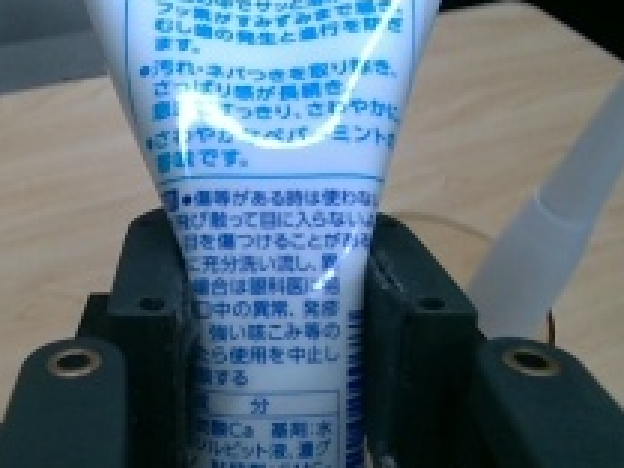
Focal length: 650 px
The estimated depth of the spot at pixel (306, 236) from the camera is 8.9 cm.
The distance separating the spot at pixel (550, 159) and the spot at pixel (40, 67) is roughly 118.2 cm.
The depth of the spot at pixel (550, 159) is 46.7 cm.
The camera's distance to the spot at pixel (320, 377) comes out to 8.9 cm.
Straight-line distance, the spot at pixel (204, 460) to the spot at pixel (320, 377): 2.0 cm.
